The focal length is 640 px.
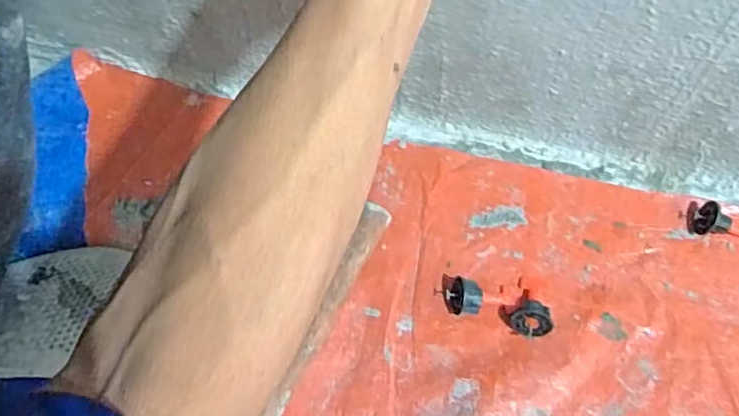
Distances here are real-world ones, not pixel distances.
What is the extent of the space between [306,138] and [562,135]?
420 mm

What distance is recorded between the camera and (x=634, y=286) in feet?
1.854

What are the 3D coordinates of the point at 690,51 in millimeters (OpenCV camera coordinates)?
(243, -119, 481)

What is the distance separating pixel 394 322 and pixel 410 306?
2.1 centimetres

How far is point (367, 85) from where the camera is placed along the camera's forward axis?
254mm

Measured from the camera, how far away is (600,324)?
550mm

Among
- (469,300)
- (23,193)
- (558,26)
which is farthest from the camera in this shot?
(469,300)

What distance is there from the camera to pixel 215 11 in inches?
23.09

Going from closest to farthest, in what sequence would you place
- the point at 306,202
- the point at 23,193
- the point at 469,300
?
the point at 306,202 → the point at 23,193 → the point at 469,300

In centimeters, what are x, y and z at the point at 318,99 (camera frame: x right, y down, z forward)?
(-2.0, -4.2, 24.7)

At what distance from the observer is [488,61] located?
21.73 inches

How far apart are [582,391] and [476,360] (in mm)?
89

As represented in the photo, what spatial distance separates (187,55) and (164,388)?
1.653ft

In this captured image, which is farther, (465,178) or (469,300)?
(465,178)

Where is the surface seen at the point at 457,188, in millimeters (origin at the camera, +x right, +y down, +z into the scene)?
(86, -19, 626)

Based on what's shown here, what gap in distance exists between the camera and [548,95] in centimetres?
56.7

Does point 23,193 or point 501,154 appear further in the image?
point 501,154

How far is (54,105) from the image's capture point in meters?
0.654

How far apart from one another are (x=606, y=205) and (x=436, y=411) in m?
0.251

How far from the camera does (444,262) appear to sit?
590 mm

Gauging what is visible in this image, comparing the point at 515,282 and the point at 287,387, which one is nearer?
the point at 287,387

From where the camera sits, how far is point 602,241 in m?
0.589

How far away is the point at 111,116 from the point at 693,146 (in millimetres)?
583
